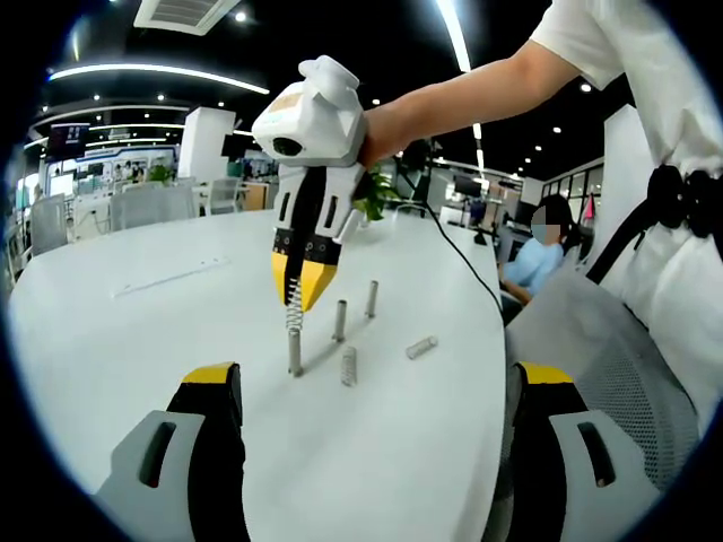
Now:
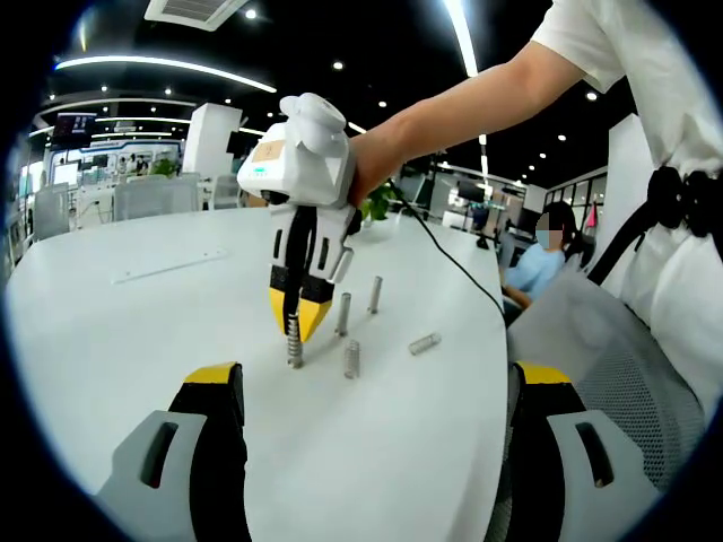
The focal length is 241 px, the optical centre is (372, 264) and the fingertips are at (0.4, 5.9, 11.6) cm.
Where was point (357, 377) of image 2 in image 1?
[355, 383]
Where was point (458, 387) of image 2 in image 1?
[456, 390]
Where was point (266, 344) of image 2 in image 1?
[266, 357]
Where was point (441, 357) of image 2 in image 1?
[438, 360]
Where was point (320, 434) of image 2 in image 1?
[320, 441]
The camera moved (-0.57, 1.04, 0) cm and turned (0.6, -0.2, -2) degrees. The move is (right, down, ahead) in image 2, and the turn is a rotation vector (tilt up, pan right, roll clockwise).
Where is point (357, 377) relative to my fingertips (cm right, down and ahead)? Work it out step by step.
In image 1: (355, 383)
Lens distortion: small
Without the rotation = (355, 383) rotated by (-0.6, 0.2, 2) degrees = (352, 385)
Parallax in y = 385 − 377 = 8 px, too small to triangulate
Estimated depth ≈ 23.1 cm
Right of the camera ≈ -1.6 cm
Down from the camera ≈ 11.8 cm
Offset = (right, down, depth) − fingertips = (-1.6, 11.8, 23.1) − (0.4, 5.9, 11.6) = (-2.0, 5.9, 11.5) cm
If I closed now, would that point be between the fingertips? no
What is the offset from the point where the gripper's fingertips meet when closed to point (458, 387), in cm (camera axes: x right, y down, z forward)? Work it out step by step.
In image 1: (456, 390)
Lens distortion: too large to triangulate
Estimated depth ≈ 23.3 cm
Right of the camera ≈ 9.7 cm
Down from the camera ≈ 14.0 cm
Offset = (right, down, depth) − fingertips = (9.7, 14.0, 23.3) − (0.4, 5.9, 11.6) = (9.3, 8.1, 11.7) cm
If I closed now, would that point be between the fingertips? no
